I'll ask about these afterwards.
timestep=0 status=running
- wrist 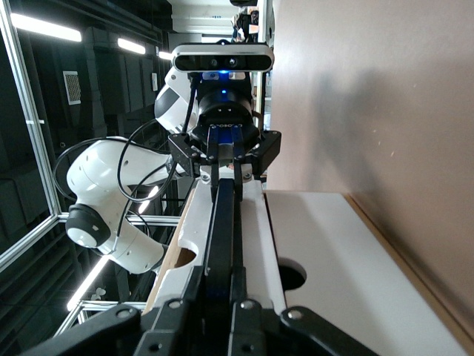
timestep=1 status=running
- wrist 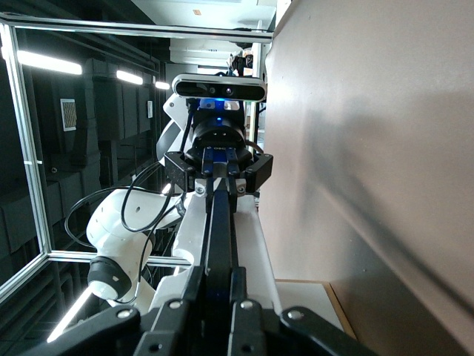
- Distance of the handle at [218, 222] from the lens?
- 0.189 m.
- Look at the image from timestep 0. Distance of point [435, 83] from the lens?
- 0.210 m.
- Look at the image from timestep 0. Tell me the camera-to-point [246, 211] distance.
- 0.261 m.
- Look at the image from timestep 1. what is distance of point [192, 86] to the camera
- 0.317 m.
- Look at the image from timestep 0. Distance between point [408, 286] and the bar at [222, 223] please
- 0.134 m.
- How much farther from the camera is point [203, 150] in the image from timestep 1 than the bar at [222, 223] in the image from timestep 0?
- 0.132 m.
